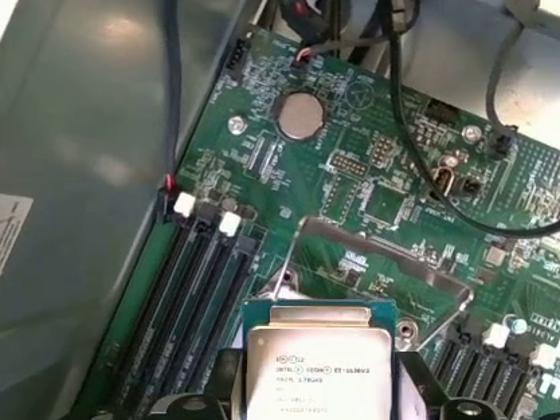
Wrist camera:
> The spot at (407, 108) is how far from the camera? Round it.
Estimated at 0.23 meters.
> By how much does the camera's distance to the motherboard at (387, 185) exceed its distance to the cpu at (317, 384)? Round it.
0.09 meters farther.
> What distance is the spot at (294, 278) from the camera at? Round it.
I'd estimate 0.23 meters.
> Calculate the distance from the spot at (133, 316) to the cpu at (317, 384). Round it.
Around 0.12 meters, point to point.
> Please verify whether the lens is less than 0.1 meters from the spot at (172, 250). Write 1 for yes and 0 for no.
0
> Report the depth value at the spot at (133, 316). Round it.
0.23 meters or so.
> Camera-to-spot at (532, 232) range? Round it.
Estimated at 0.21 meters.
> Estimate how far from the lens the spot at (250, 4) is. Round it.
The depth is 0.23 meters.
